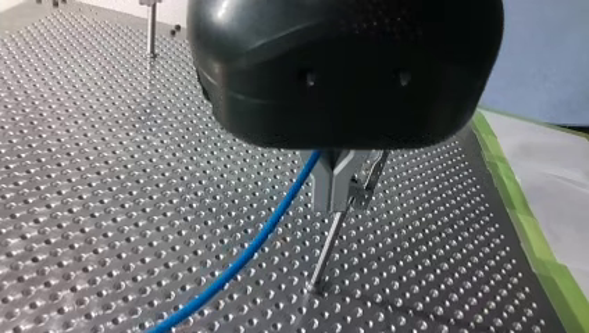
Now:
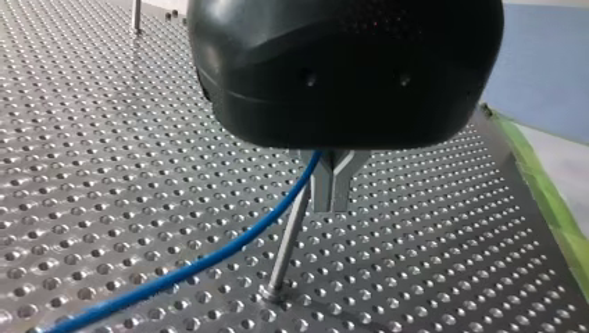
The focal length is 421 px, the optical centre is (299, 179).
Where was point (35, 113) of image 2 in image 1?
[103, 154]
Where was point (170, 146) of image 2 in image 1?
[213, 173]
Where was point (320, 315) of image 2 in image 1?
[347, 299]
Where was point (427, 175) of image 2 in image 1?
[411, 174]
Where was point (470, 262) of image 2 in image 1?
[446, 247]
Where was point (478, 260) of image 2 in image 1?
[453, 245]
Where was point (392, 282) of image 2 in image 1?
[393, 269]
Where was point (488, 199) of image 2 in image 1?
[459, 190]
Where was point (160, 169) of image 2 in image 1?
[212, 195]
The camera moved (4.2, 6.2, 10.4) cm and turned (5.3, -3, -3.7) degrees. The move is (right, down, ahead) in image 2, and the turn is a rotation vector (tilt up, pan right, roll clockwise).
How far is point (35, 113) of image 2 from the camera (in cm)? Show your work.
In image 1: (103, 154)
Lens distortion: small
With the camera's turn undone = (103, 154) rotated by (-5.3, 3, 3.7) degrees = (130, 181)
Shift in x = 130 - 35 = 95 px
Pixels from centre = 130 - 299 = -169 px
Depth = (focal length * move right - pixels from centre * move ahead) / shift = (421 * 4.2 - (-169) * 10.4) / 95 = (1768.2 - (-1757.6)) / 95 = 3525.8 / 95 = 37.1 cm
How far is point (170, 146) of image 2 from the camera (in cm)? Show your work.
In image 1: (213, 173)
Lens distortion: small
With the camera's turn undone = (213, 173) rotated by (-5.3, 3, 3.7) degrees = (235, 207)
Shift in x = 235 - 170 = 65 px
Pixels from centre = 235 - 299 = -64 px
Depth = (focal length * move right - pixels from centre * move ahead) / shift = (421 * 4.2 - (-64) * 10.4) / 65 = (1768.2 - (-665.6)) / 65 = 2433.8 / 65 = 37.4 cm
